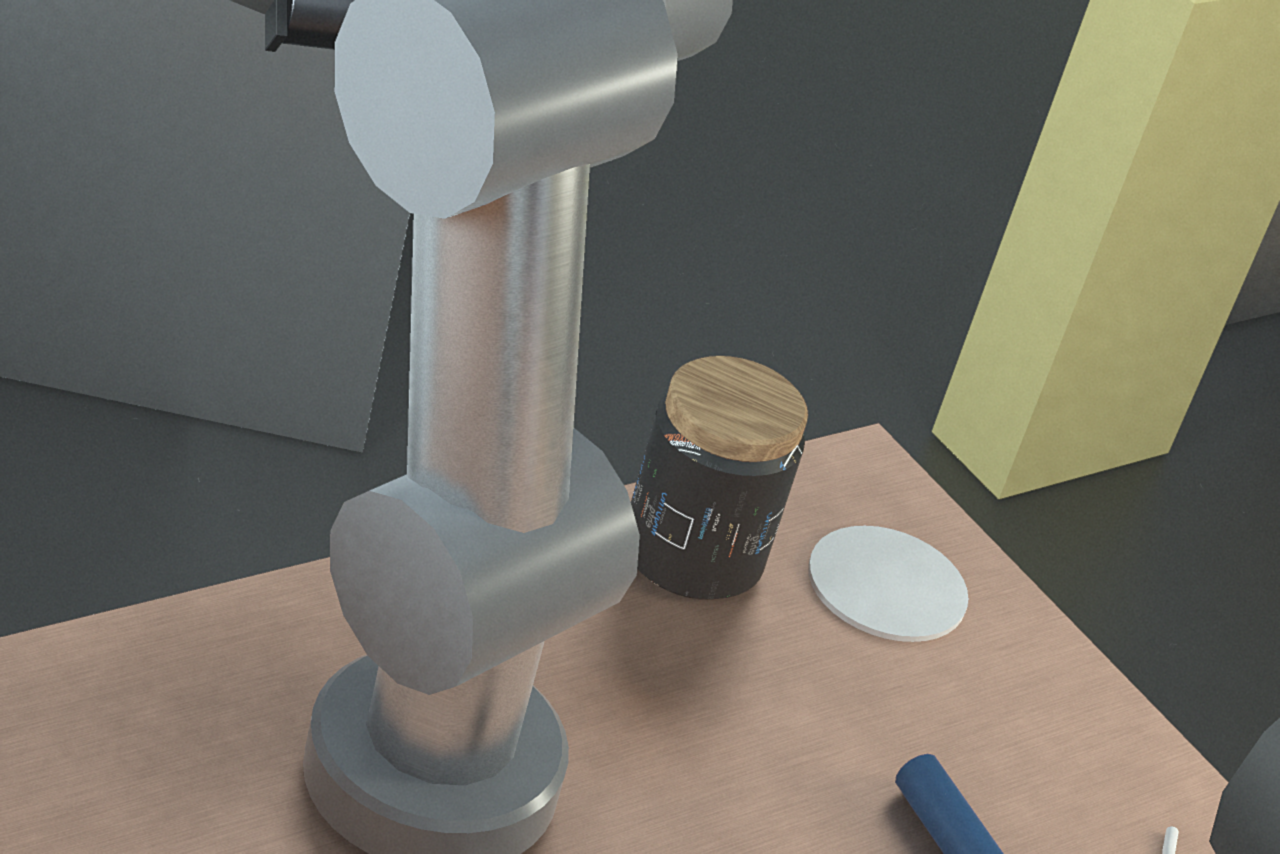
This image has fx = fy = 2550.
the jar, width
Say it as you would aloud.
Eight centimetres.
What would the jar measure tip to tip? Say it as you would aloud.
Thirteen centimetres.
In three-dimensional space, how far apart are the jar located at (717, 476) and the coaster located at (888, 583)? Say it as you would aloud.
Fifteen centimetres.
